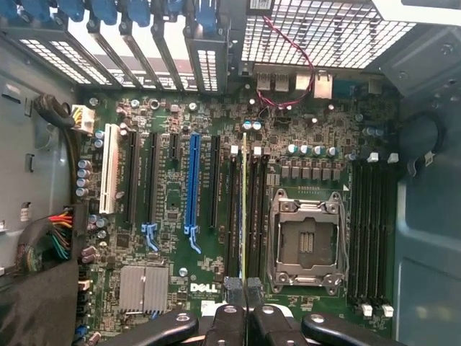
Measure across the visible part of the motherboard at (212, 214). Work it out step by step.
Physical size ≈ 30.3 cm
Edge pixels: (90, 214), (392, 214)
Apparent size = 392 - 90 = 302 px
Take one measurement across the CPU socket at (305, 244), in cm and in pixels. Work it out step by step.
Physical size ≈ 8.3 cm
Edge pixels: (304, 285), (308, 200)
Apparent size = sqrt((308 - 304)^2 + (285 - 200)^2) = 85 px
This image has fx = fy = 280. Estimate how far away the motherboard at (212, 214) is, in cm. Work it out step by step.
Depth = focal length * physical size / apparent size = 280 * 30.3 / 302 = 28.1 cm
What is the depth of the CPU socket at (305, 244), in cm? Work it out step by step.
Depth = focal length * physical size / apparent size = 280 * 8.3 / 85 = 27.3 cm
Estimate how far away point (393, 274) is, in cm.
28.4
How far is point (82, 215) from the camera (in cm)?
26.8
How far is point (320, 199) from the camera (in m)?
0.285
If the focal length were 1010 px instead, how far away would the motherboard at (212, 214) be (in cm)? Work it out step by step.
Depth = focal length * physical size / apparent size = 1010 * 30.3 / 302 = 101.3 cm
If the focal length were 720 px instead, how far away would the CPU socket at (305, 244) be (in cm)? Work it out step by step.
Depth = focal length * physical size / apparent size = 720 * 8.3 / 85 = 70.3 cm
